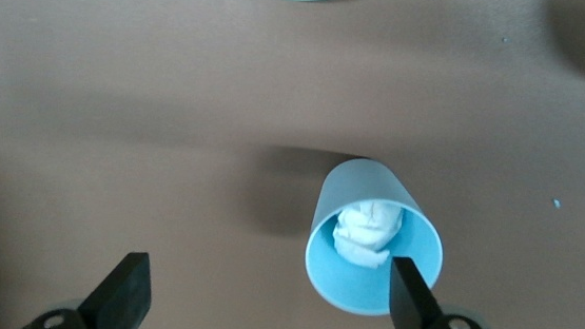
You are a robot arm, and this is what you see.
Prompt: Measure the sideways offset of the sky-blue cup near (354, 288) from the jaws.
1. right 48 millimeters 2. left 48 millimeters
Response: 1

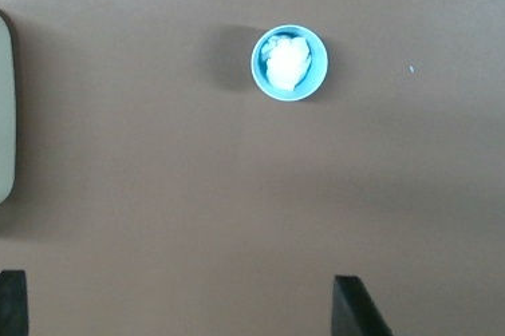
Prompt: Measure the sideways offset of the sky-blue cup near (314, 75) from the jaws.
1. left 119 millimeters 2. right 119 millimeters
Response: 2

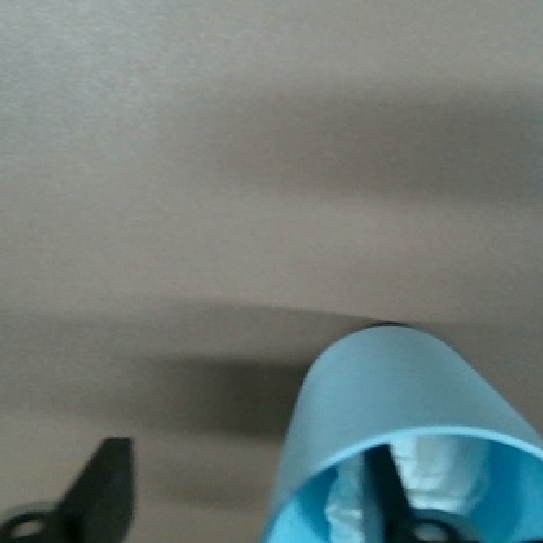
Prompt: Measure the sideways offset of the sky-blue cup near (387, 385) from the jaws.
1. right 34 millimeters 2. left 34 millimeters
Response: 1

